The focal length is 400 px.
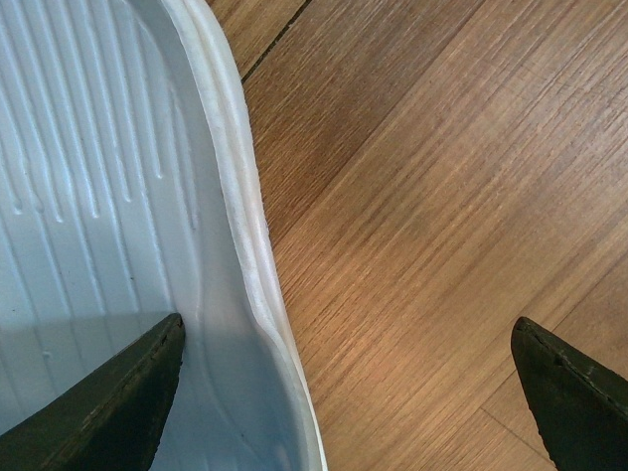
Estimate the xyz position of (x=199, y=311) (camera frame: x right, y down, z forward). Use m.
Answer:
(-0.029, 0.020, 0.101)

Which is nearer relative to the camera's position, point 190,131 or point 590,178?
point 190,131

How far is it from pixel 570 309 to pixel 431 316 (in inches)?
2.21

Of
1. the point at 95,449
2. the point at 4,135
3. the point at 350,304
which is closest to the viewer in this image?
the point at 95,449

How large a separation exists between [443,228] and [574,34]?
0.229 ft

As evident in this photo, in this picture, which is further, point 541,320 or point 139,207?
point 541,320

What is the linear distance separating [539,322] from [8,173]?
0.17 meters

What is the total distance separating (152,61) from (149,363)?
0.07m

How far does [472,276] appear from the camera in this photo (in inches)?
5.30

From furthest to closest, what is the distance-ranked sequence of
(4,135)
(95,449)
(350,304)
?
(350,304), (4,135), (95,449)

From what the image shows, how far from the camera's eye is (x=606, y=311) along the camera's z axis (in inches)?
5.89

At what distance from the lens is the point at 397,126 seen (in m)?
0.12

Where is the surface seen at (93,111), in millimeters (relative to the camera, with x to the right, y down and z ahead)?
(-50, -28, 90)

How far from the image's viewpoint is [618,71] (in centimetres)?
12.5

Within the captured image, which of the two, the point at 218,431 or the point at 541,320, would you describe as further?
the point at 541,320

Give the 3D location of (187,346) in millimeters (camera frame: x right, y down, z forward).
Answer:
(-33, 29, 103)

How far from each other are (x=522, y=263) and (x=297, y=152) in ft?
0.29

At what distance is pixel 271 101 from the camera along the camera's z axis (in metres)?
0.10

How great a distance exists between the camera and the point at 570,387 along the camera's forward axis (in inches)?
3.07

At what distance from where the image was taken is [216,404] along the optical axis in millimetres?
107

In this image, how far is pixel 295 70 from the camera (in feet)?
0.34

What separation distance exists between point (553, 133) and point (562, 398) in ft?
0.28

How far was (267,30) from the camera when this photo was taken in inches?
3.91
